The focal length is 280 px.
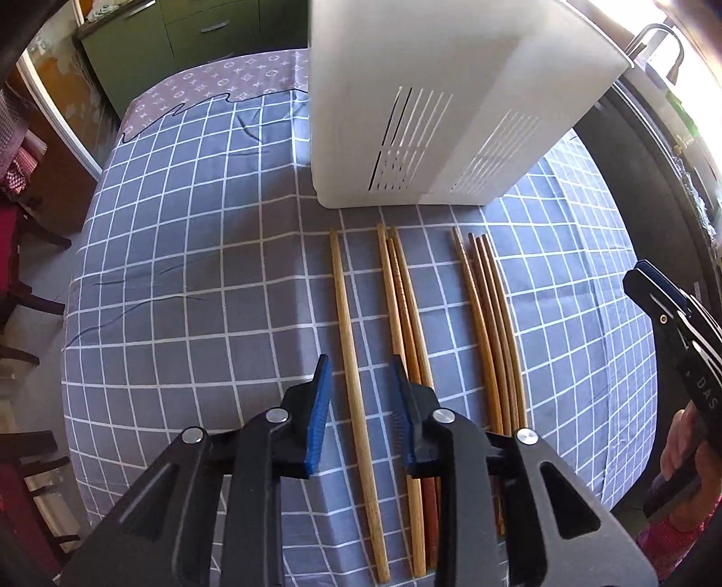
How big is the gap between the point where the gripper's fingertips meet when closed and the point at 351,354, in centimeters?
1.8

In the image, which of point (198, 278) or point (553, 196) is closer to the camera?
point (198, 278)

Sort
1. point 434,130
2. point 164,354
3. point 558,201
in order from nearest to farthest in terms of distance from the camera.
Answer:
point 434,130, point 164,354, point 558,201

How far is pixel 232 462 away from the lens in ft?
0.201

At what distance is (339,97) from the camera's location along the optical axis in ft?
0.280

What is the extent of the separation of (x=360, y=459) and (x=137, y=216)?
22.6 centimetres

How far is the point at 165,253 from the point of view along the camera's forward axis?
150mm

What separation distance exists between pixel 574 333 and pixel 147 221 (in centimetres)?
34.2

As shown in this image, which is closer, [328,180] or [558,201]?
[328,180]

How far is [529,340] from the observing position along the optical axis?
0.553ft

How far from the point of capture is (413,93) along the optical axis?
8.5 cm

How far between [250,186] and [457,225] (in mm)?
147

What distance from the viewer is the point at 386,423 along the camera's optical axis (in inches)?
5.65

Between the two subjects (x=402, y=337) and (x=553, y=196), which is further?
(x=553, y=196)

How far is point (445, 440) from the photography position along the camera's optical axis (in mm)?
65

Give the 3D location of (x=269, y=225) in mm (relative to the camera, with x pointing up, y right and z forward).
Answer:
(44, -56, 164)

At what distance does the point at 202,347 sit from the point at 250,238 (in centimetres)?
7.2

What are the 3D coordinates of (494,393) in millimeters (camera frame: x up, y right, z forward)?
(-61, 85, 152)

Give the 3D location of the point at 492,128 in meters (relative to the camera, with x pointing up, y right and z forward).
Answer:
(0.080, 0.064, 0.104)

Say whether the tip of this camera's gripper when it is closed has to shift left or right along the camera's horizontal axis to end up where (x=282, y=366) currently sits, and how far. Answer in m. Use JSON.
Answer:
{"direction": "left", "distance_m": 0.041}

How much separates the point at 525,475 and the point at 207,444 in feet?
0.272

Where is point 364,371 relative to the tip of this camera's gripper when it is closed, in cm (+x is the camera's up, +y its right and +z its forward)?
(-0.7, 0.3, 1.9)

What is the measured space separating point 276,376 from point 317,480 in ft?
0.210

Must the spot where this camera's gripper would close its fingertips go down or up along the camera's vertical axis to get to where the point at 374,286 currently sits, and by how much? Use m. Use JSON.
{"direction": "up", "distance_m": 0.040}

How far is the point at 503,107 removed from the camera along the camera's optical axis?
8.9 cm

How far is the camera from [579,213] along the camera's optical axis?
21.5cm

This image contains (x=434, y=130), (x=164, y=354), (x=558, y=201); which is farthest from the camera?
(x=558, y=201)
